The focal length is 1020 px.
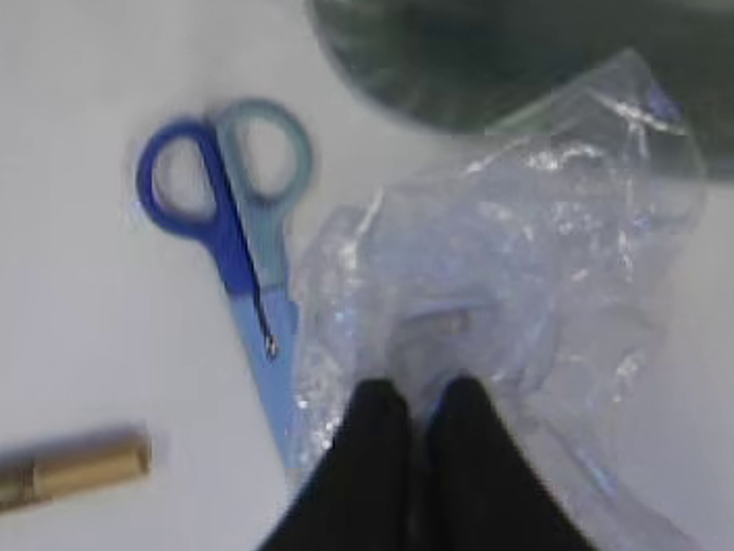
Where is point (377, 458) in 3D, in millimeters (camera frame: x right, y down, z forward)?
(1, 17, 98)

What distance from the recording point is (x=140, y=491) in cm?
33.8

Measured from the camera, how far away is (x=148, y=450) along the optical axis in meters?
0.335

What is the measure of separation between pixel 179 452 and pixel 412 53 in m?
0.147

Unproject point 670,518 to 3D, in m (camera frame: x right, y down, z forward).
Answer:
(0.097, 0.077, 0.329)

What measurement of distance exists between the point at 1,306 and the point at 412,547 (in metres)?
0.252

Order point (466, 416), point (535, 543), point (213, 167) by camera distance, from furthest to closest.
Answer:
1. point (213, 167)
2. point (466, 416)
3. point (535, 543)

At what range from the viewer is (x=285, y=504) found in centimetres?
33.6

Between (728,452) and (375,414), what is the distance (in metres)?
0.249

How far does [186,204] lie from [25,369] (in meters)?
0.073

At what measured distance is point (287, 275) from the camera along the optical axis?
325 millimetres

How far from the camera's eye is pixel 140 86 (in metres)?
0.319

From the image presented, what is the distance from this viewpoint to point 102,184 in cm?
32.4

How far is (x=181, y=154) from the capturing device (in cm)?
32.1

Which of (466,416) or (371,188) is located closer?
(466,416)

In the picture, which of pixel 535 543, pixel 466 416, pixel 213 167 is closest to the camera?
pixel 535 543

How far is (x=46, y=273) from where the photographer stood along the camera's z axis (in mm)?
330

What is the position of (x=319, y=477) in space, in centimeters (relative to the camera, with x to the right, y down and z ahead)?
(-0.4, 1.8, 9.6)

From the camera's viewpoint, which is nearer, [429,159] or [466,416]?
[466,416]

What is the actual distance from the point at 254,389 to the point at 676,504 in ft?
0.457

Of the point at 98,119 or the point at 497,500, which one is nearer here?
the point at 497,500

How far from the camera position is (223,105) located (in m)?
0.318

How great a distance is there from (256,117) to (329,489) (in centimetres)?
23.6
